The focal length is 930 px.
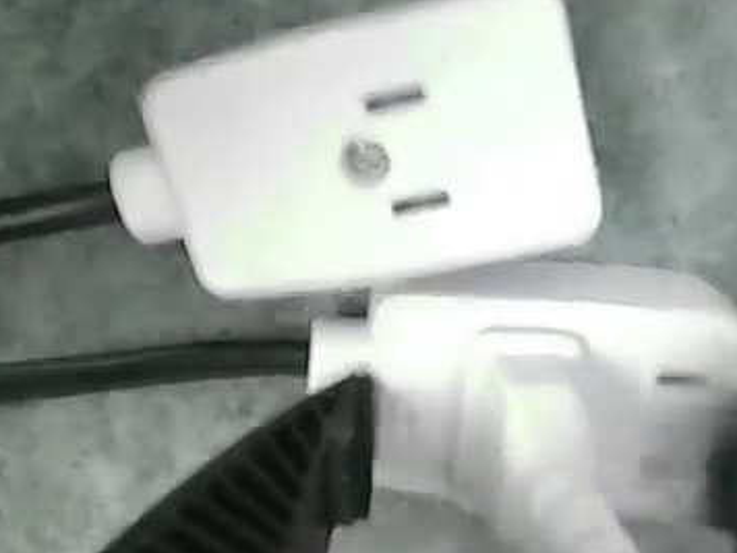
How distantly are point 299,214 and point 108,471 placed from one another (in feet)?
0.166

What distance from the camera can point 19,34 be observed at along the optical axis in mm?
113

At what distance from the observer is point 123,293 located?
0.405 ft

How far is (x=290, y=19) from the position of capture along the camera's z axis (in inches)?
4.37

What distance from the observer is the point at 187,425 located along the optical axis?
0.424ft

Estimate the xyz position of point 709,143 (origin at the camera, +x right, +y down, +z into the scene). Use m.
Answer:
(0.042, -0.016, 0.112)

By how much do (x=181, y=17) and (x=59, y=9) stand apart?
0.014 m

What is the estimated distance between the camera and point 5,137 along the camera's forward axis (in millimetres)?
117

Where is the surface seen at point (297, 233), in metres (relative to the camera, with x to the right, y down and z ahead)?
(-0.008, -0.005, 0.106)

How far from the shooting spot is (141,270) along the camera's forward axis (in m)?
0.122

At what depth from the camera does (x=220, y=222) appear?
0.106 m

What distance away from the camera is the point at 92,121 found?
116 millimetres

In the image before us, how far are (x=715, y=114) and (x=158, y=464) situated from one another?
0.087 meters

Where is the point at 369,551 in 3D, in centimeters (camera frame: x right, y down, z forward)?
(0.0, 4.0, 13.6)

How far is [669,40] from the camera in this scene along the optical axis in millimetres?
108
